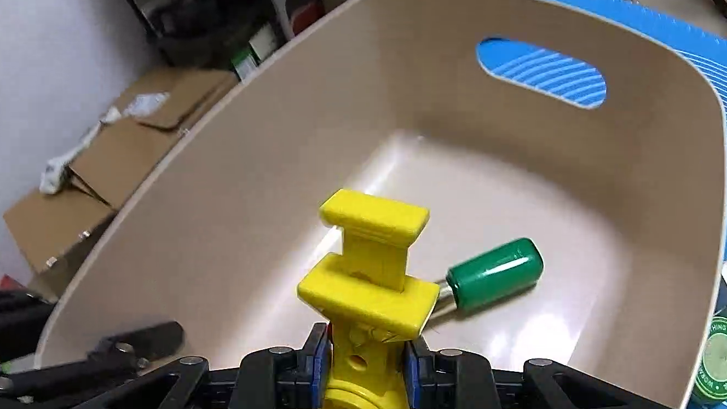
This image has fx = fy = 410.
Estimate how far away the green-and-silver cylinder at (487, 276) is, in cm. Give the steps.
Real size ≈ 2.7 cm
Endpoints: (479, 254), (498, 301)
Size in the image = √((498 - 479)² + (301 - 254)²) = 51 px
Distance = focal length · real size / size in the image = 410 · 2.7 / 51 = 21.7 cm
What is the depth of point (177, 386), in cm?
7.8
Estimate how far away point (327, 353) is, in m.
0.120
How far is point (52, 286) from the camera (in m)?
0.634
